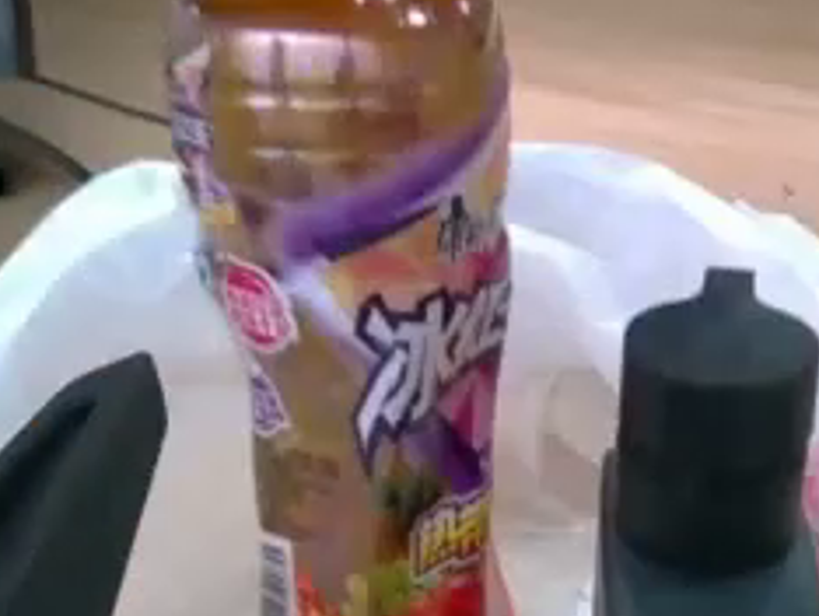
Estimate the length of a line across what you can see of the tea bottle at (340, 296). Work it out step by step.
Physical size ≈ 5.8 cm
Opposite edges: (215, 298), (509, 294)
Size in the image = √((509 − 215)² + (298 − 294)²) = 294 px
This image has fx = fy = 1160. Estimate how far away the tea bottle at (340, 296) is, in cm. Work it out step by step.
Distance = focal length × physical size ÷ size in the image = 1160 × 5.8 ÷ 294 = 22.9 cm
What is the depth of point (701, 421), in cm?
18.1
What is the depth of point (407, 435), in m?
0.23
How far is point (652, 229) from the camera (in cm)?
35.0
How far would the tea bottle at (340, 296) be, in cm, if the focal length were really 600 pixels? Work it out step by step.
Distance = focal length × physical size ÷ size in the image = 600 × 5.8 ÷ 294 = 11.8 cm
